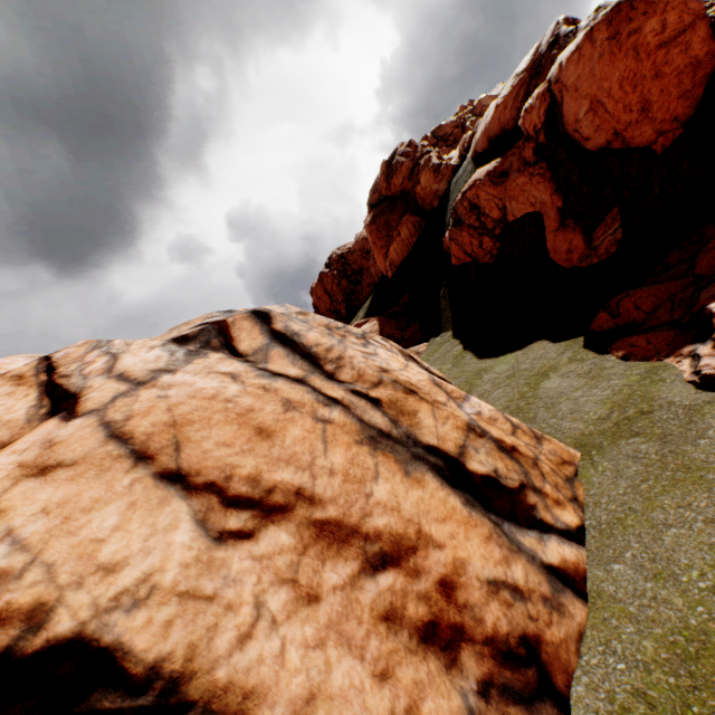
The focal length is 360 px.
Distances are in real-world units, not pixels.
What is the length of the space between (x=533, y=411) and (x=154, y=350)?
947 centimetres

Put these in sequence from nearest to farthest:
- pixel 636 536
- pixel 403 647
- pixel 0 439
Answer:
1. pixel 403 647
2. pixel 0 439
3. pixel 636 536

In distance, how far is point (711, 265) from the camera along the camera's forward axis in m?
9.81

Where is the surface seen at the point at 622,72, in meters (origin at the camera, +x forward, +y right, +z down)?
(12.11, 8.99, -9.67)

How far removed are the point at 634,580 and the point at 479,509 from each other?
7.38ft

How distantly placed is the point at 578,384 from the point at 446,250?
16.8 meters

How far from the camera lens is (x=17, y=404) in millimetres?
5008

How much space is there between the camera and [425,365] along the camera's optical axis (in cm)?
1026

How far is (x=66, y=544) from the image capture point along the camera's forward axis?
10.3ft

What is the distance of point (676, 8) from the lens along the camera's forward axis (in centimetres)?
1140

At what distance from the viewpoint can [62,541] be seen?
3156mm

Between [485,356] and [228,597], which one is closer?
[228,597]

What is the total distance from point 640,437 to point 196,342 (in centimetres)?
892

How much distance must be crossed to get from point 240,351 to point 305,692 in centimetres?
492

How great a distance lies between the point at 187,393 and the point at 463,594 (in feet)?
15.1

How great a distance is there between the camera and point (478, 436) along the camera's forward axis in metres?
6.99

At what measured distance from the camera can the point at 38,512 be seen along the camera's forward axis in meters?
3.32

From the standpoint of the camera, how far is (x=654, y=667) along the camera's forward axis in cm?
422

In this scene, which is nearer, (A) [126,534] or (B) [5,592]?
(B) [5,592]

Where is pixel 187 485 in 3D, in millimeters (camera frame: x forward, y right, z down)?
(4094, -1951, 1465)

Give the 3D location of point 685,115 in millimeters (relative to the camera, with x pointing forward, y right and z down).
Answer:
(11633, 10669, -7870)

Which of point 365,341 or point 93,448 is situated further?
point 365,341

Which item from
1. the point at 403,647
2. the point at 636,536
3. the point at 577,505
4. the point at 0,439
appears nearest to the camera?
the point at 403,647
